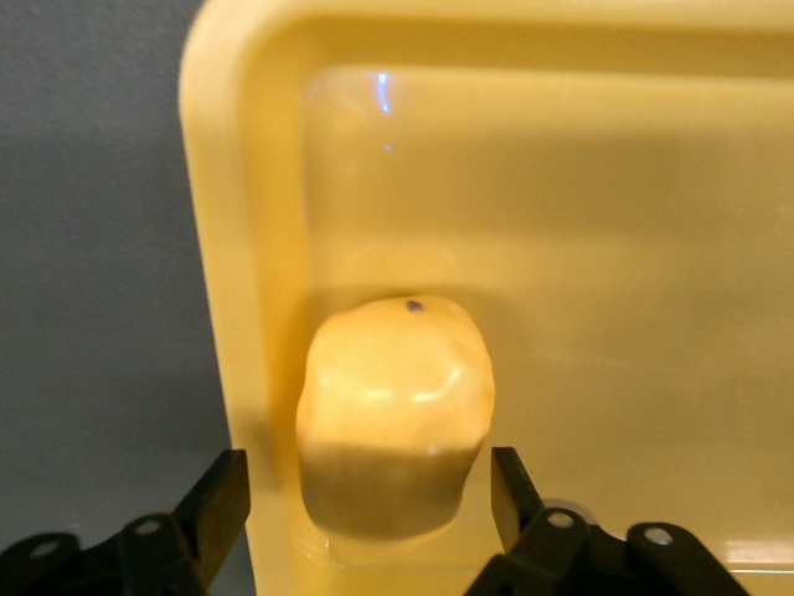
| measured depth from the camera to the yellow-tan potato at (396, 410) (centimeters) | 13.1 |
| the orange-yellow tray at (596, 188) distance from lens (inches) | 5.9 |
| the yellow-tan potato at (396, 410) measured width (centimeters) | 5.8 |
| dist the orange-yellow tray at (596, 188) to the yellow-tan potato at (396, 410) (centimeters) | 9.2 |
